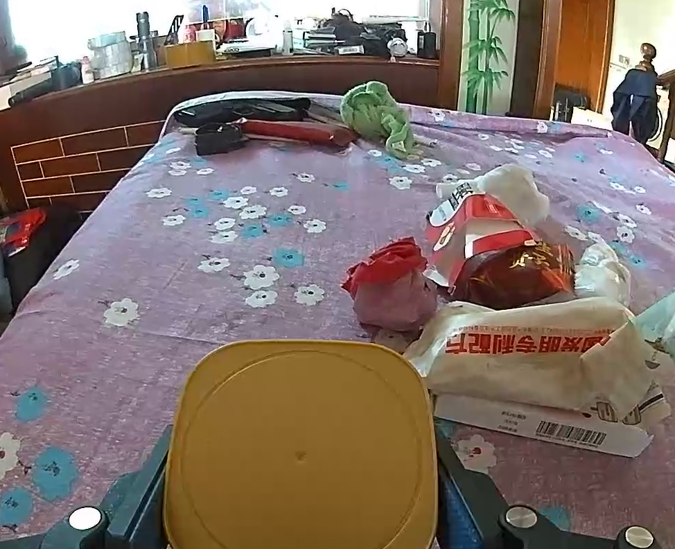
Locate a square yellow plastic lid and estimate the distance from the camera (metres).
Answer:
[299, 460], 0.086 metres

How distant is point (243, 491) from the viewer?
0.081 meters

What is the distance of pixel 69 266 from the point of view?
270 millimetres

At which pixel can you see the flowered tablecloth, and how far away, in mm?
(181, 290), 253 mm

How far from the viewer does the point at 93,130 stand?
83.4 centimetres

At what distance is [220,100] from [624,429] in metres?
0.639

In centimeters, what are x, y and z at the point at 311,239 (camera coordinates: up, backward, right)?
(2.6, -31.3, -1.9)

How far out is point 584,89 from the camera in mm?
3870

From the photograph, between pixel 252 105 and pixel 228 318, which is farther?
pixel 252 105

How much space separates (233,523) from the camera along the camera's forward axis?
3.03 inches

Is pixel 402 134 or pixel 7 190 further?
pixel 7 190

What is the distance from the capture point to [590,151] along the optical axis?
1.971 ft

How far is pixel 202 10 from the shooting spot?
2.704ft

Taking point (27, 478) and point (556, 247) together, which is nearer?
point (27, 478)

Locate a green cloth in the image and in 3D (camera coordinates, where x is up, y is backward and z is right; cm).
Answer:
(375, 114), at (20.9, -52.7, 5.2)

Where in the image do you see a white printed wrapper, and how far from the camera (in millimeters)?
(521, 360), 164 millimeters

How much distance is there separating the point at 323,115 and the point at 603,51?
191.94 inches

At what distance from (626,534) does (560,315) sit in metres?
0.115

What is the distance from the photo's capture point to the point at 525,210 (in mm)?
308

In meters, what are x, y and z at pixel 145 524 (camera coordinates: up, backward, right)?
(-0.049, -0.068, -0.038)

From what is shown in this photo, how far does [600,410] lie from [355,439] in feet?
0.426
